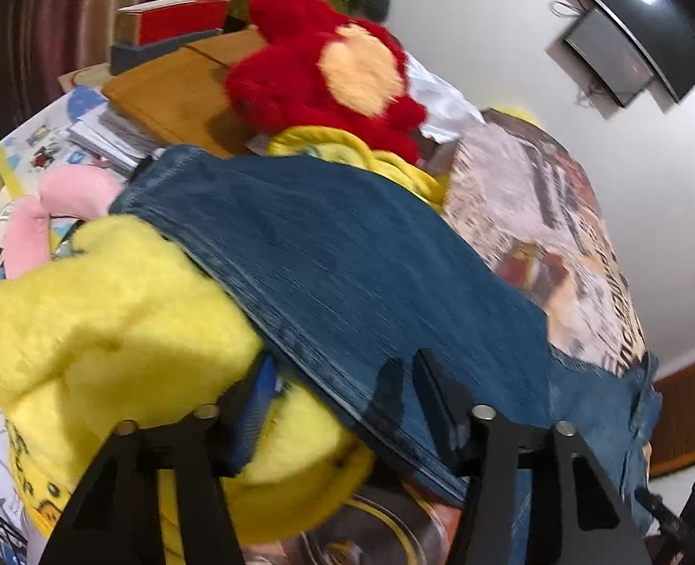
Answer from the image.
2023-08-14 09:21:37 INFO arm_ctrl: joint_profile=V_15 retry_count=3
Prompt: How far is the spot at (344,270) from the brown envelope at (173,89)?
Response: 344 mm

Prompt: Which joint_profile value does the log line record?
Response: The log line records a joint_profile of V_15.

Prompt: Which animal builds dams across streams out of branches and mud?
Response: The beaver

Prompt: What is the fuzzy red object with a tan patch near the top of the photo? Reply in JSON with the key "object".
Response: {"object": "plush toy"}

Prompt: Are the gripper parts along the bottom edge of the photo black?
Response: Yes, the gripper parts along the bottom edge are black.

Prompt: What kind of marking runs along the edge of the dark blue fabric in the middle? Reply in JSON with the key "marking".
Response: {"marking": "stitched seam"}

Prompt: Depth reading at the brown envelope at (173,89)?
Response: 260 mm

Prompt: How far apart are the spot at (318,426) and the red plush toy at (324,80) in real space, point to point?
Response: 291 mm

